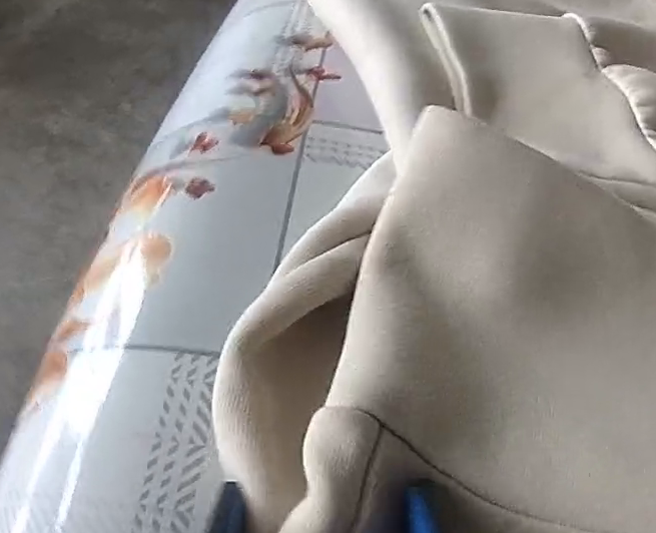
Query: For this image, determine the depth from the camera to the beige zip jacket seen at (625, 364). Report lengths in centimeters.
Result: 13.4 cm
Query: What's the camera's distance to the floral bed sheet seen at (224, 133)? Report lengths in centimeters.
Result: 20.5 cm
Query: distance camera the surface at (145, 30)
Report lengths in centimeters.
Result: 117.7 cm
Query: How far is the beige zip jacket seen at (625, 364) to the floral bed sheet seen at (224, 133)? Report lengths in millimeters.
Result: 144 mm
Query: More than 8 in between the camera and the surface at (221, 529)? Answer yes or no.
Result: No
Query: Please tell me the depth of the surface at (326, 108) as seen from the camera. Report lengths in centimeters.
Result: 21.5 cm
